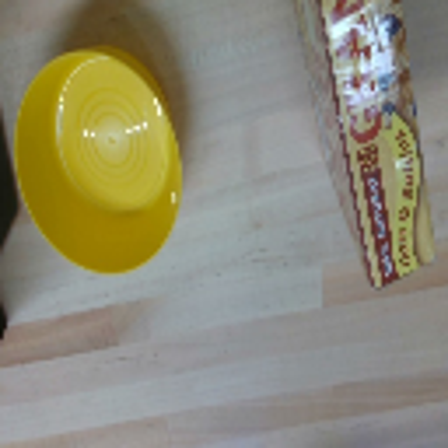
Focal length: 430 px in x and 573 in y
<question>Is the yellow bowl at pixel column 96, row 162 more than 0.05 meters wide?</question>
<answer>yes</answer>
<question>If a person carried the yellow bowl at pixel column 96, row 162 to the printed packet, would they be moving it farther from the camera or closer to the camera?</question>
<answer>closer</answer>
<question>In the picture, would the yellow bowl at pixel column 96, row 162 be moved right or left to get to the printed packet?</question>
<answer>right</answer>
